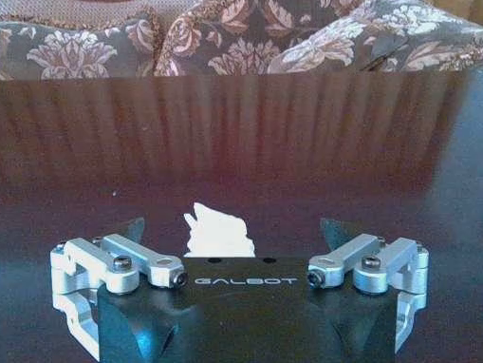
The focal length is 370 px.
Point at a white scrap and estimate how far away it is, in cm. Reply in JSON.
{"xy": [216, 231], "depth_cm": 25.1}
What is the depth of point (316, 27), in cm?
128.9
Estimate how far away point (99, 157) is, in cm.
32.4
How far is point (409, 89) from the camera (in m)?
0.435
